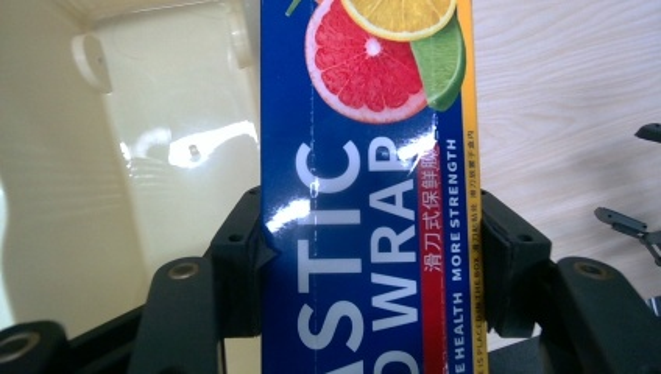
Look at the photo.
Prompt: how far is the box at (x=367, y=156) from the spot at (x=360, y=243) in real life
Report lengths in inches.
Response: 0.8 inches

Prompt: At what distance from the camera does the spot at (x=619, y=314) appear, in inches?
Response: 2.2 inches

Prompt: How far is the box at (x=367, y=156) from where the picture was taken, in inches?
Response: 3.2 inches

Prompt: Based on this photo, what's the distance between the spot at (x=619, y=314) and the spot at (x=111, y=287), in inches?
Response: 12.2 inches

Prompt: Does the spot at (x=360, y=243) appear deeper in the image than the spot at (x=635, y=248)?
Response: no

Prompt: Depth to the spot at (x=111, y=287), please. Report lengths in inches.
Response: 10.4 inches

Prompt: Out of the spot at (x=605, y=190) and the spot at (x=374, y=251), which one is the farther away?
Response: the spot at (x=605, y=190)

